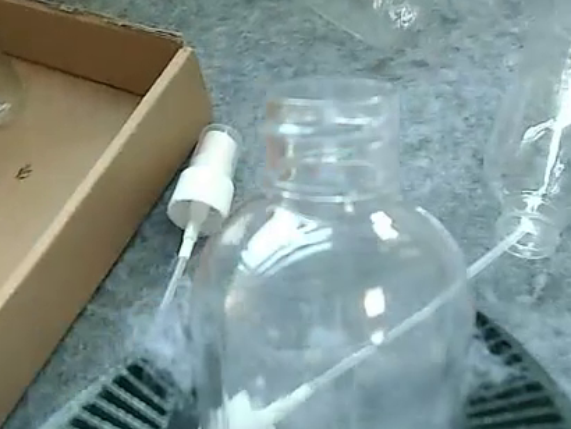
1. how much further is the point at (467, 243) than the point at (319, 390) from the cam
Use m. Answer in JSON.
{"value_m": 0.125}
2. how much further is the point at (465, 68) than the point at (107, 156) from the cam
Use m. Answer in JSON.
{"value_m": 0.052}
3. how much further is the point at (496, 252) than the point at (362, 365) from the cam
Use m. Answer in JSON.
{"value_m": 0.119}
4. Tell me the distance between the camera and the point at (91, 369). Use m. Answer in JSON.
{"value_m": 0.219}
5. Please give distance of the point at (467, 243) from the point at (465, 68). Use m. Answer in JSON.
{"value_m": 0.082}
